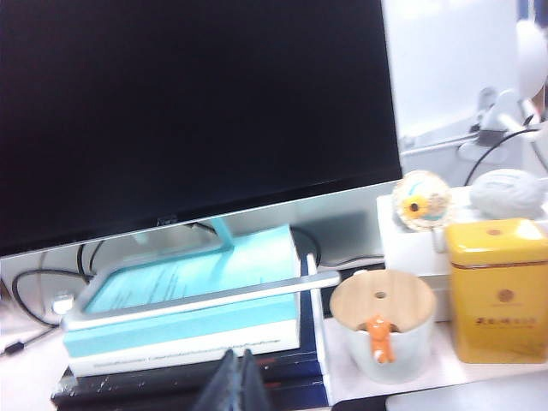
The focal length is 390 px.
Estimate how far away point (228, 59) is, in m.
0.377
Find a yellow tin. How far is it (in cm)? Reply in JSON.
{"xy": [498, 287], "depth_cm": 36.0}
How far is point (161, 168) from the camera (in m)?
0.412
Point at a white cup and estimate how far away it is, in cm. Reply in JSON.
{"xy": [383, 336], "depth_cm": 34.3}
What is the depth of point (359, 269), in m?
0.593
